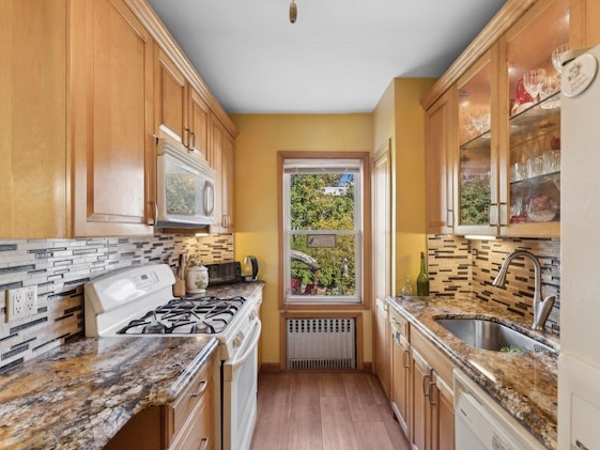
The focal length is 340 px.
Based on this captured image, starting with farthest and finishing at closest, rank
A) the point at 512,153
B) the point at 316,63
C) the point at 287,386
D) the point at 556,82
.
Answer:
1. the point at 287,386
2. the point at 316,63
3. the point at 512,153
4. the point at 556,82

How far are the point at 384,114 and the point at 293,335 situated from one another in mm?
2150

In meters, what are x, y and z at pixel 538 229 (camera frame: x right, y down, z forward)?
(0.94, 0.02, 1.31)

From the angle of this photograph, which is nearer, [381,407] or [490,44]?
[490,44]

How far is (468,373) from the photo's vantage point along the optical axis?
1166 mm

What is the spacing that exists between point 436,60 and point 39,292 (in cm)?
252

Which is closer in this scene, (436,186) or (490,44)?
(490,44)

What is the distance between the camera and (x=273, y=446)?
7.00 ft

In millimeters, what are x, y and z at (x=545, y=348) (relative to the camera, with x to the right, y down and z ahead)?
(1026, 517, 1377)

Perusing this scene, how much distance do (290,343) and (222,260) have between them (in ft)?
3.34

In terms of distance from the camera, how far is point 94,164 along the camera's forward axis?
111cm

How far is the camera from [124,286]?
5.50 feet

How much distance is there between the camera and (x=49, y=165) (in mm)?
997

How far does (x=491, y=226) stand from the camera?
165 cm

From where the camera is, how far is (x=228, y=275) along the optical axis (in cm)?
297

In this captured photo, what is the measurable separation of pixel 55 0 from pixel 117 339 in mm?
1218

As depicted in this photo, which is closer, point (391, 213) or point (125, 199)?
point (125, 199)

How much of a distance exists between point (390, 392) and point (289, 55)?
248cm

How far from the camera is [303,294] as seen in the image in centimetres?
338

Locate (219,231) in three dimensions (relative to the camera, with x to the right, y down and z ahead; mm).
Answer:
(-621, 51, 2645)

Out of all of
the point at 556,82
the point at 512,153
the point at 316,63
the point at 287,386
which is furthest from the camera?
the point at 287,386

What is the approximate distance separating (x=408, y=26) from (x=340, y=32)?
0.37 metres

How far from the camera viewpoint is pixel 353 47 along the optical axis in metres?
2.08
